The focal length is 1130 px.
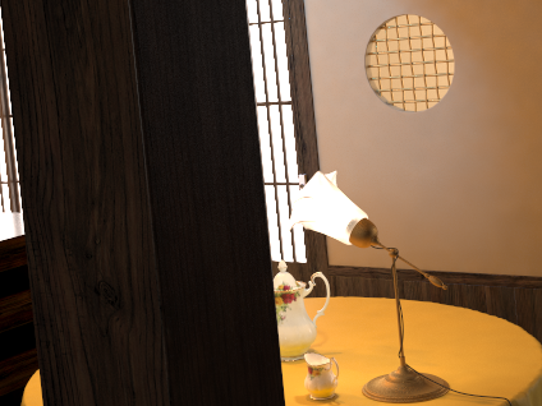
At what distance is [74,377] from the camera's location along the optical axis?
68cm

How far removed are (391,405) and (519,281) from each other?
2.31 meters

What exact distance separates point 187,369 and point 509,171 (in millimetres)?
4169

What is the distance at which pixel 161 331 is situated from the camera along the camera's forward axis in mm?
636

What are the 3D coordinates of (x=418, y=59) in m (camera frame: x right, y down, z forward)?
(0.80, -0.78, 6.19)

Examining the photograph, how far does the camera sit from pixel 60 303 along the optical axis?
0.68 metres

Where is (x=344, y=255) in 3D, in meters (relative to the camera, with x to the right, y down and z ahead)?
(0.33, 0.24, 5.21)

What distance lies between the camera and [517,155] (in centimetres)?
466

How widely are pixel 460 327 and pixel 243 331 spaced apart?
250 cm

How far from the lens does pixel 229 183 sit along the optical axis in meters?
0.68

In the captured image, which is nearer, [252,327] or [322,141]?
[252,327]

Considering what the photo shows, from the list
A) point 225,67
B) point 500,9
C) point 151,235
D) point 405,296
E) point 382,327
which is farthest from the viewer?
point 405,296

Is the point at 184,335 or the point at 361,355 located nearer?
the point at 184,335

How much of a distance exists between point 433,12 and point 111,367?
425 cm

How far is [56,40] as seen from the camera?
25.3 inches

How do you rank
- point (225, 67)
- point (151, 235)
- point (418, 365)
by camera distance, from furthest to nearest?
point (418, 365) → point (225, 67) → point (151, 235)

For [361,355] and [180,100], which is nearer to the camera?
[180,100]

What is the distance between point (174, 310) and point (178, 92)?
12cm

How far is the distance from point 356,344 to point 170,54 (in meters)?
2.48

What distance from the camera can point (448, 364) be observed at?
111 inches

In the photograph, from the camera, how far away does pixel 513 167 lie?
4.68 metres

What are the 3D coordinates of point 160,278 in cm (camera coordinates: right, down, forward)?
(-6, 4, 63)

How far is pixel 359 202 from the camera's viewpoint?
511 cm
